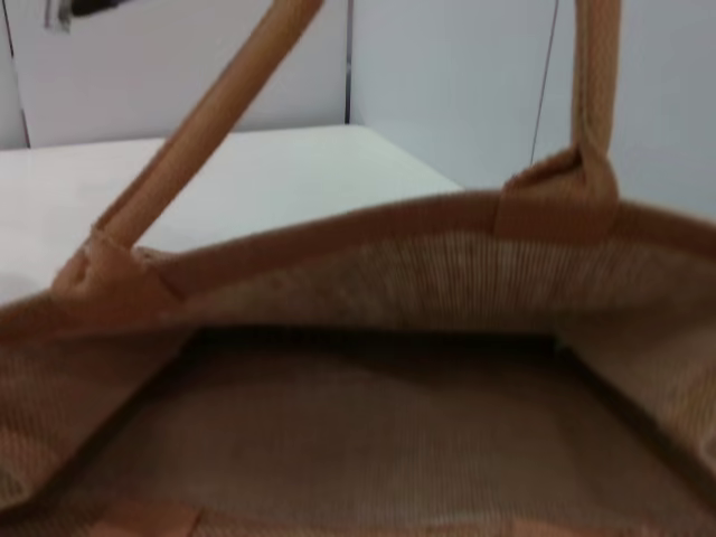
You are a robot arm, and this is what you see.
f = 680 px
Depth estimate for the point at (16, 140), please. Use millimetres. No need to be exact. 819 mm
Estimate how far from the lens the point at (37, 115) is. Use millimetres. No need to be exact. 815 mm
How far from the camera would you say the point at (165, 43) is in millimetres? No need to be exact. 830 mm
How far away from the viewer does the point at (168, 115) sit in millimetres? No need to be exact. 872 mm
